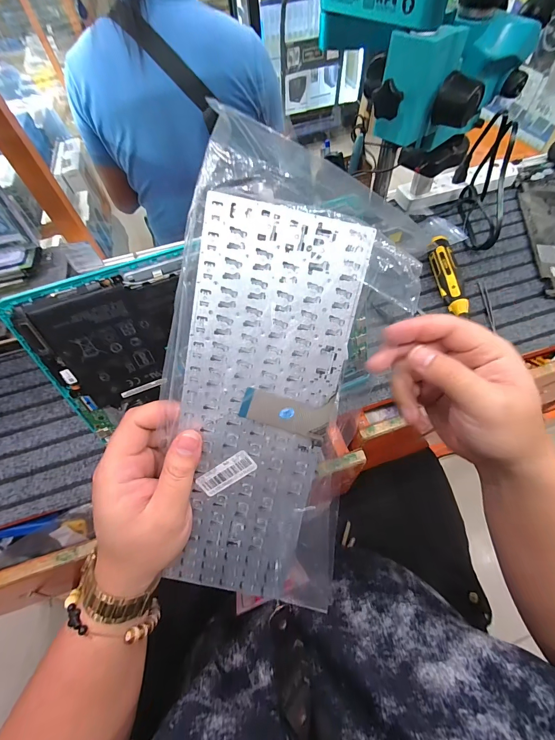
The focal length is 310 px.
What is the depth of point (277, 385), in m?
0.233
